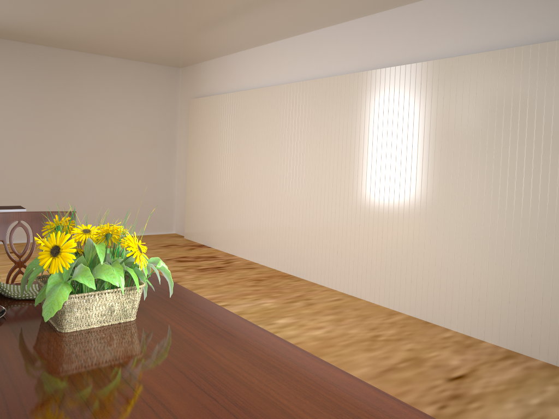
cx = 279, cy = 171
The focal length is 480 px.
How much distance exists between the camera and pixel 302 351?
3.23 ft

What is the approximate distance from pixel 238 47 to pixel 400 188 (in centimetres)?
283

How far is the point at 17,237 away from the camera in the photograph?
19.5 feet

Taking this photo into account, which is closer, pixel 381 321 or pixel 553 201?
pixel 553 201

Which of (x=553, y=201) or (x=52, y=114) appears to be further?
(x=52, y=114)

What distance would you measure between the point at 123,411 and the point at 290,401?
26 centimetres

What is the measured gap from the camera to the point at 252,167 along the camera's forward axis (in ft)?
18.0

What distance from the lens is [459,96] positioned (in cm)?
342

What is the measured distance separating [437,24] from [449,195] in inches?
51.3

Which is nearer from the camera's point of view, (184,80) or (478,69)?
(478,69)

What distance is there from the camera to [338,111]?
4396 mm

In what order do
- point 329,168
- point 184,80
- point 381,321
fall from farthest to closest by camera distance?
point 184,80, point 329,168, point 381,321

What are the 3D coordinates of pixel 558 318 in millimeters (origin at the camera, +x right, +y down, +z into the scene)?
(1662, 878, 2872)

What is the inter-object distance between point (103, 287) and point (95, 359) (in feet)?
0.75

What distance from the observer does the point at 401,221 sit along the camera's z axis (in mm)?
3803

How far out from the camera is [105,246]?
1.06 meters

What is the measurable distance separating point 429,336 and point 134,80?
5.19 meters

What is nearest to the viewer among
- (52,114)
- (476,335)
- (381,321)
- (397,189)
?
(476,335)

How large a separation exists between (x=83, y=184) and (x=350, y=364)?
4.79 meters

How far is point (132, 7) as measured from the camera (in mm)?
4280

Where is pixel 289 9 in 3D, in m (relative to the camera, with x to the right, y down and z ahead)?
(0.09, -1.39, 4.15)

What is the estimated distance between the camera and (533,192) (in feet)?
9.86

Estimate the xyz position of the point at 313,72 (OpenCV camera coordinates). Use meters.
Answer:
(0.34, -0.97, 4.78)
